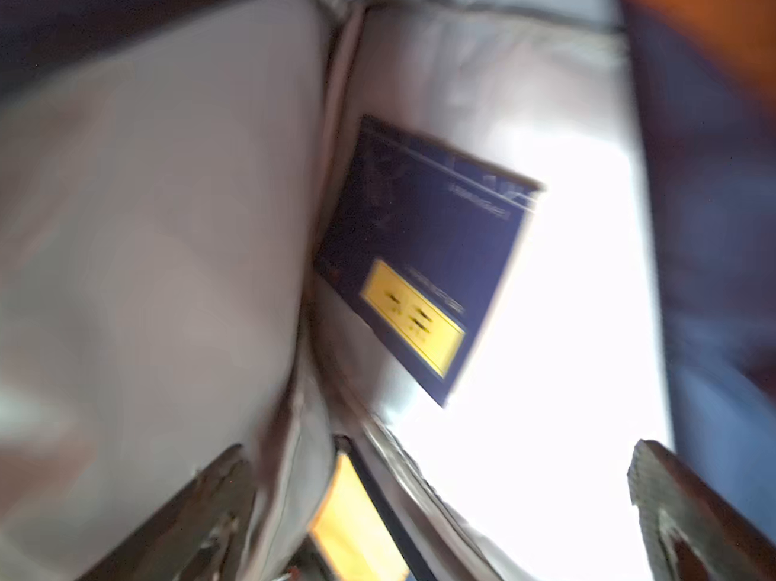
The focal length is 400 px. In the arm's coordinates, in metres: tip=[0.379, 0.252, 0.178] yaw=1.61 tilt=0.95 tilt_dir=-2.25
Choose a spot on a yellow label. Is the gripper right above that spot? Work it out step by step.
Yellow label: pixel (431, 333)
Going straight down, the gripper lands at: (602, 387)
Offset right in the picture: about -0.097 m
Offset up in the picture: about 0.011 m
Picture right, in the arm's axes = (cos(yaw), sin(yaw)) = (cos(1.61), sin(1.61)) = (-0.039, 0.999)
Picture up, in the arm's axes = (-sin(yaw), cos(yaw)) = (-0.999, -0.039)
Move = offset right * picture right + offset up * picture up = -0.097 * (-0.039, 0.999) + 0.011 * (-0.999, -0.039) = (-0.007, -0.097) m
Goal = tip + move = (0.379, 0.252) + (-0.007, -0.097) = (0.372, 0.155) m
Distance to move = sqrt((-0.007)^2 + (-0.097)^2) = 0.097 m
Lined up (within 0.02 m)? 0.097 >= 0.02, so no
